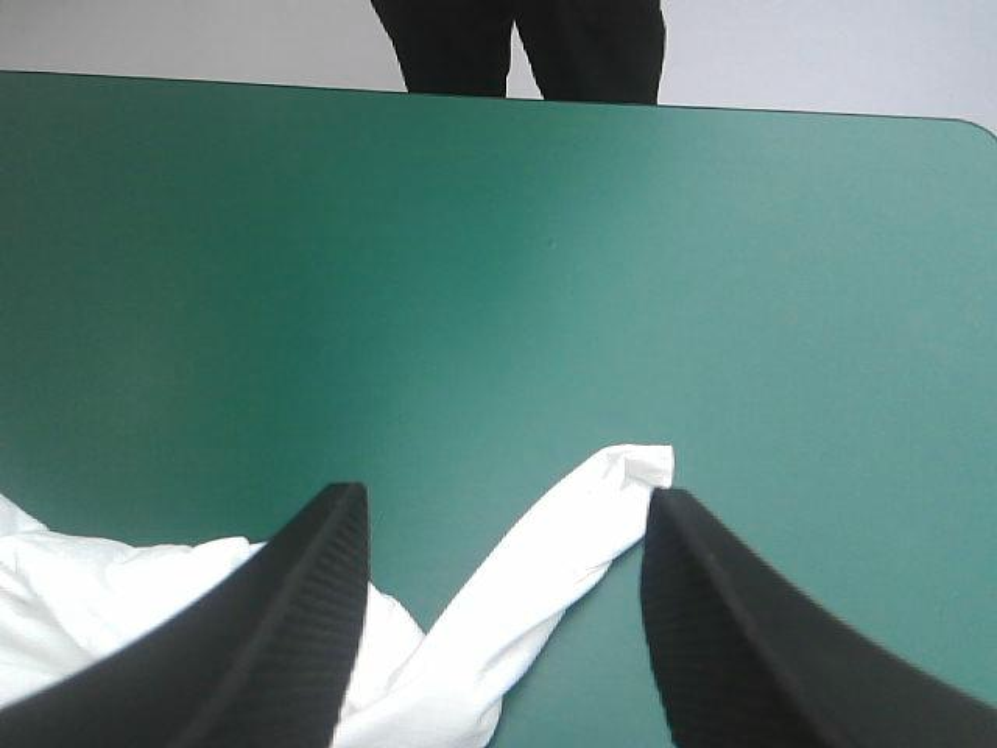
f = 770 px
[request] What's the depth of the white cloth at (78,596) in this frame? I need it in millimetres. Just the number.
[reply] 409
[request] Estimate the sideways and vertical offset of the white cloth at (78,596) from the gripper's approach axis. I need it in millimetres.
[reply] left by 222 and down by 199
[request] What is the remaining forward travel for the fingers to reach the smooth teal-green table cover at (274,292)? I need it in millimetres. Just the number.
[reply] 385
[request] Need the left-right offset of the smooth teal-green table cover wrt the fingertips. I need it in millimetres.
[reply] left by 150
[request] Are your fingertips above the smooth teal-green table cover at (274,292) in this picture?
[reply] no
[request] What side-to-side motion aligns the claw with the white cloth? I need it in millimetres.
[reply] left by 222
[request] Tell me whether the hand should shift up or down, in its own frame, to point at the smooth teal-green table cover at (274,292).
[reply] down
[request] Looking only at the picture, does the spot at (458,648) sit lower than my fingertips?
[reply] yes
